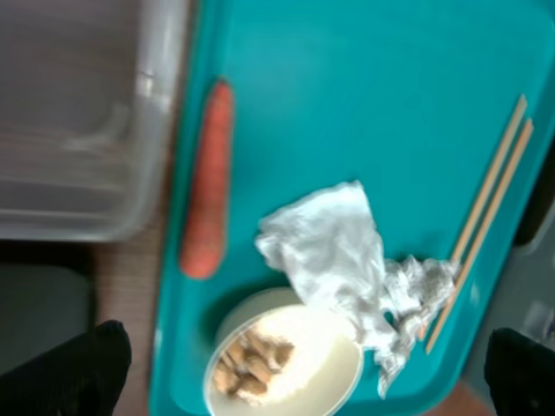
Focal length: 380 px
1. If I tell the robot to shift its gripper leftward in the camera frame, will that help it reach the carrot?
yes
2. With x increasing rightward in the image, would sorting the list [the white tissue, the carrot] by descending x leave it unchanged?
yes
